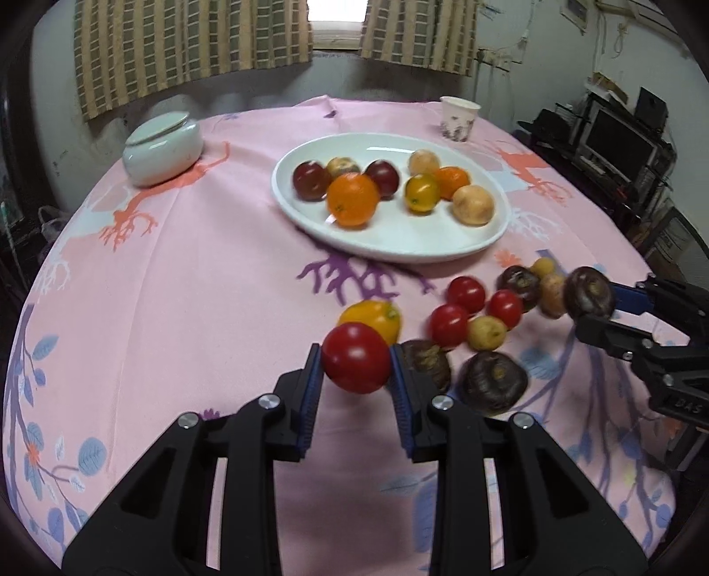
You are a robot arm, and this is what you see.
In the actual world, the pale lidded ceramic jar at (162, 149) is how far from the red tomato at (356, 357)? A rough figure will do. Tell me briefly. Answer: It comes to 38 cm.
What's the distance from my viewpoint to the pale lidded ceramic jar? A rough figure will do. Tell me briefly. Answer: Its depth is about 27 cm.
Looking at the picture, what's the actual width of the red tomato? A rough figure will do. Tell me briefly. Answer: That'd be about 3 cm.
Estimate the camera's range to the red tomato. A rough figure will do. Tell me briefly. Answer: Roughly 10 cm from the viewpoint.
